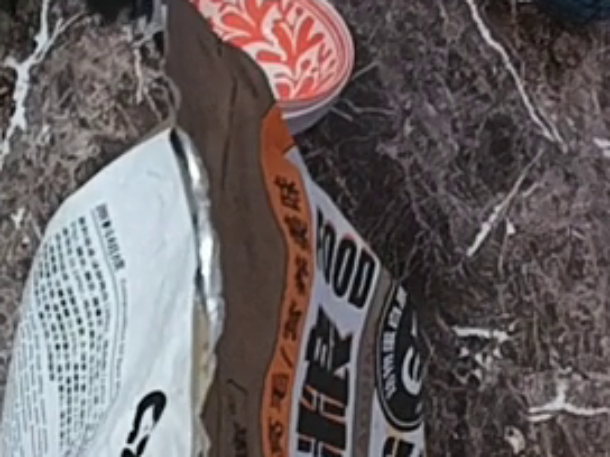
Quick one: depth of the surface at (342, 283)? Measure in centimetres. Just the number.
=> 24
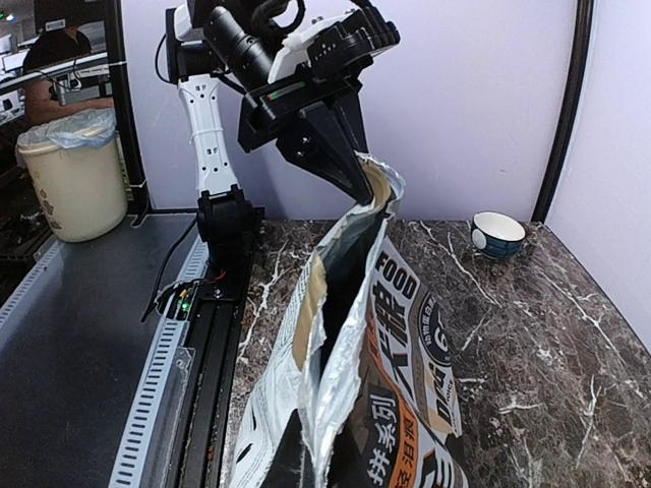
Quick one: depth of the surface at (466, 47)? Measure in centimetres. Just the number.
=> 60
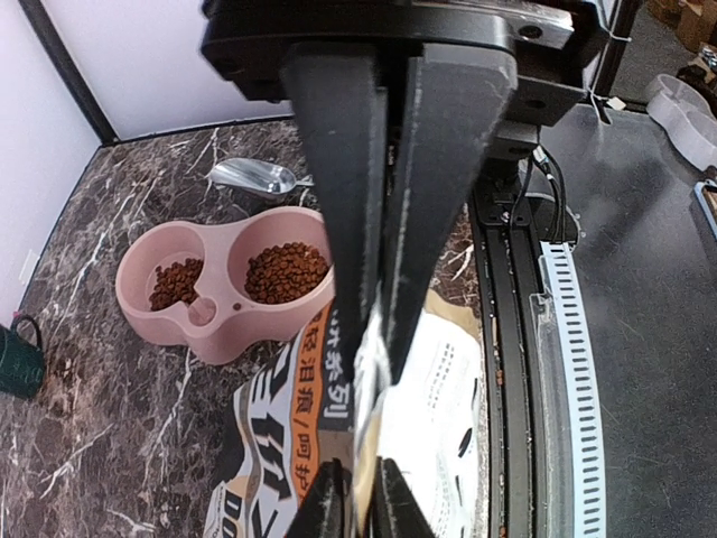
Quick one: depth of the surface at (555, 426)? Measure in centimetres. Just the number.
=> 33
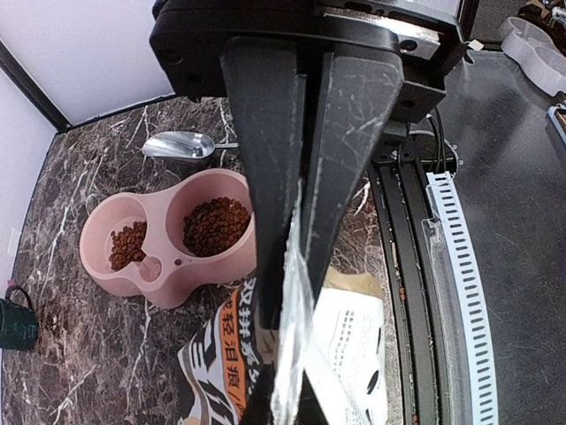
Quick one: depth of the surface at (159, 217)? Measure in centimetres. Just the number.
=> 40
